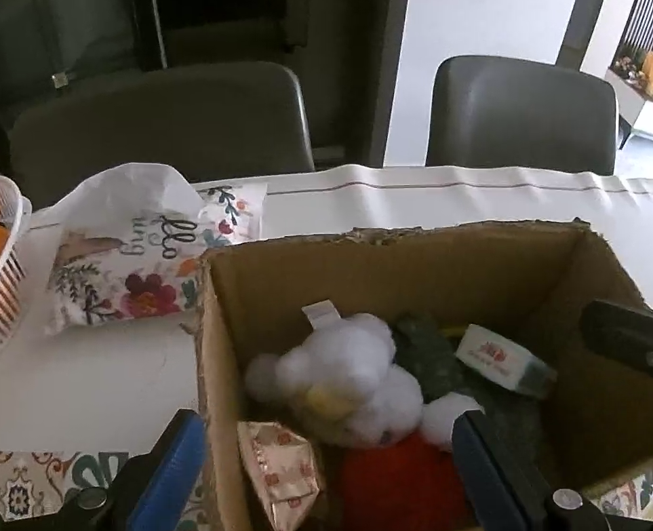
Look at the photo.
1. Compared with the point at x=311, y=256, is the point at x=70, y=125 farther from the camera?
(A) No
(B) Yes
B
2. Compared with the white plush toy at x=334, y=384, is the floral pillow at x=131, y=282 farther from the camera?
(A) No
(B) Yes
B
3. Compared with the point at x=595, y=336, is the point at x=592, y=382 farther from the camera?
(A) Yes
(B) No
A
